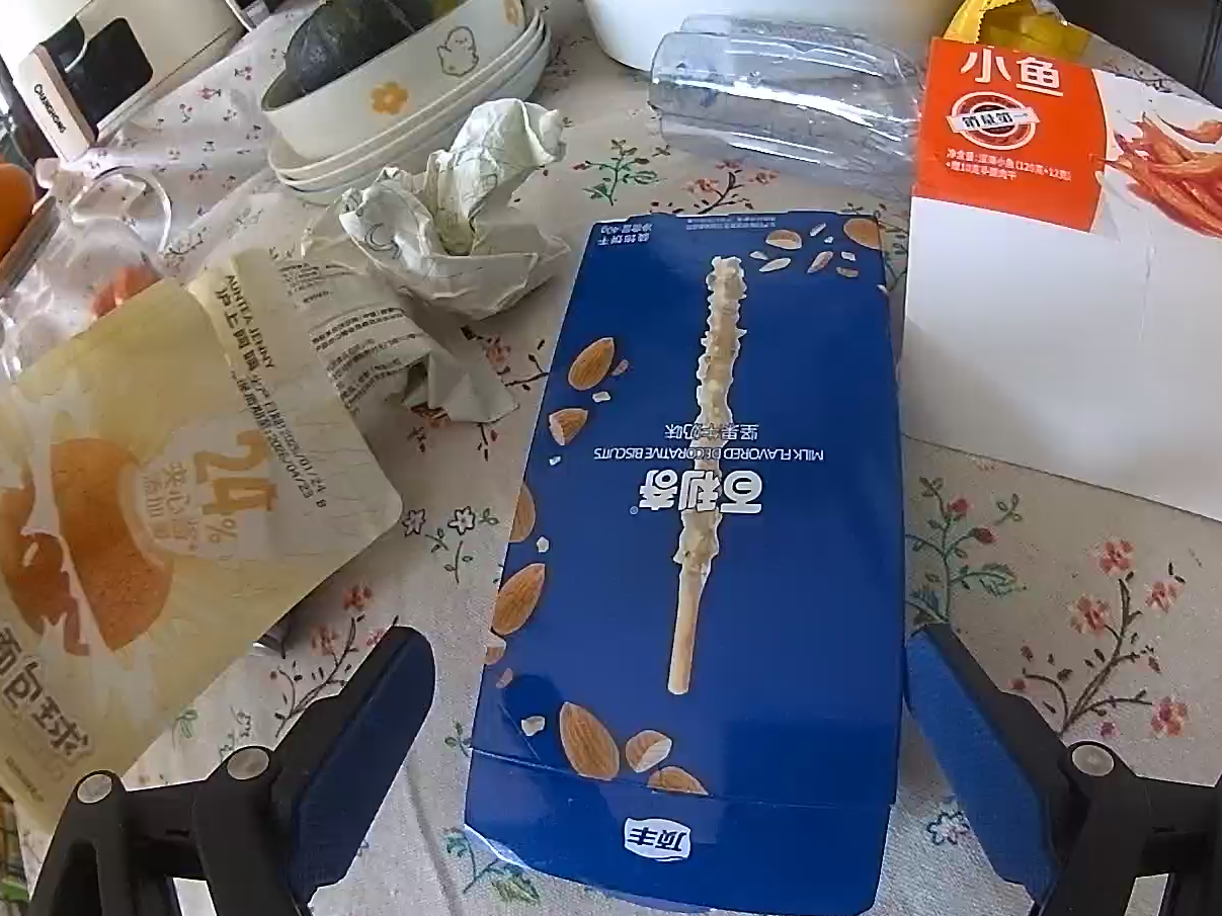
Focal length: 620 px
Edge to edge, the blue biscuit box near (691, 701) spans eighty-six millimetres.
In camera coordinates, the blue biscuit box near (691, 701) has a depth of one hundred fourteen millimetres.
